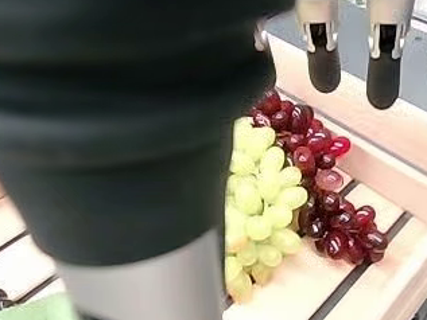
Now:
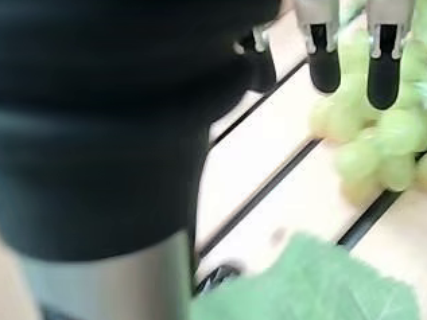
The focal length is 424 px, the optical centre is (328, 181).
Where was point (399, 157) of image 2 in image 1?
hidden
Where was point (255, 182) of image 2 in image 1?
hidden
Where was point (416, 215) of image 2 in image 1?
hidden
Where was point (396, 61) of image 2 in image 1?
on the gripper
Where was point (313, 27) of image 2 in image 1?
on the gripper
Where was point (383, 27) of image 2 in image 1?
on the gripper
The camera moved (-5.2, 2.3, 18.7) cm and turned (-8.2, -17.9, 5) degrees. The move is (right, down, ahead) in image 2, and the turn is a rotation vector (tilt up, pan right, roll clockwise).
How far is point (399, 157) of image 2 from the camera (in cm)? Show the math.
Match in image 1: hidden, so can't triangulate
Depth by eye ≈ 21.8 cm
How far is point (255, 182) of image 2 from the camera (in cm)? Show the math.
Match in image 1: hidden, so can't triangulate
Depth by eye ≈ 27.7 cm
